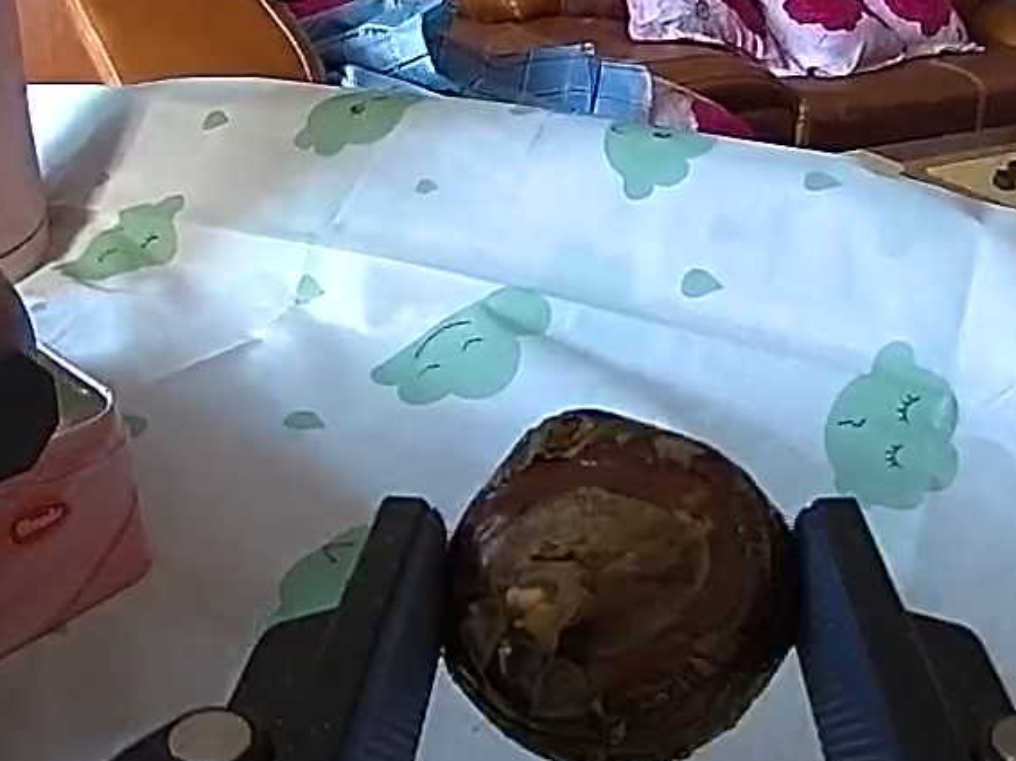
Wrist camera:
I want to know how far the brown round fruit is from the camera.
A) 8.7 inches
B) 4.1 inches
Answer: B
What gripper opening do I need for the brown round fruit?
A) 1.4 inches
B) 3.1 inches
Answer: A
